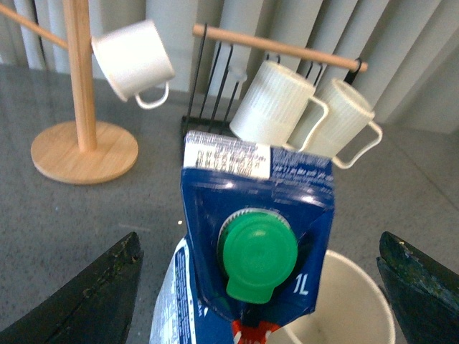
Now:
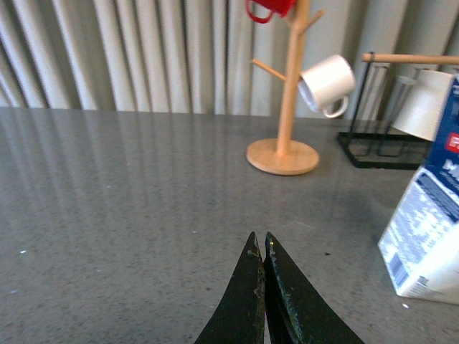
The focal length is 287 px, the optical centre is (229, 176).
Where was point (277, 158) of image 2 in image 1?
[74, 156]
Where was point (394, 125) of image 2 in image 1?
[230, 124]
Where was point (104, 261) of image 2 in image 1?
out of view
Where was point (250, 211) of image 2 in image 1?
out of view
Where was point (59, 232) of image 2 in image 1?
out of view
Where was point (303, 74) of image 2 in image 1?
[93, 43]
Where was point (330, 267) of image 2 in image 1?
out of view
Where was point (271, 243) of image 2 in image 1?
on the gripper
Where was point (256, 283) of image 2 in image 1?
on the gripper
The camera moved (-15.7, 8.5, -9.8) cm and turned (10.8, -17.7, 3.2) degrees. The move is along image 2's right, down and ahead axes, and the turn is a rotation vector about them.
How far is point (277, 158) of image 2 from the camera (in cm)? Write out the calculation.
Same point in image 1: (74, 156)
Lens distortion: small
Corrected for the turn = (74, 156) rotated by (-10.8, 17.7, -3.2) degrees = (175, 215)
Disparity in x = 175 - 277 = -102 px
Pixels from centre = 175 - 229 = -54 px
Depth = (focal length * move right - pixels from centre * move ahead) / disparity = (287 * (-15.7) - (-54) * (-9.8)) / (-102) = (-4505.9 - 529.2) / (-102) = -5035.1 / (-102) = 49.4 cm
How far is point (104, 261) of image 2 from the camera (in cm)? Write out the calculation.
Same point in image 1: out of view, so can't triangulate
Depth by eye: about 29.9 cm
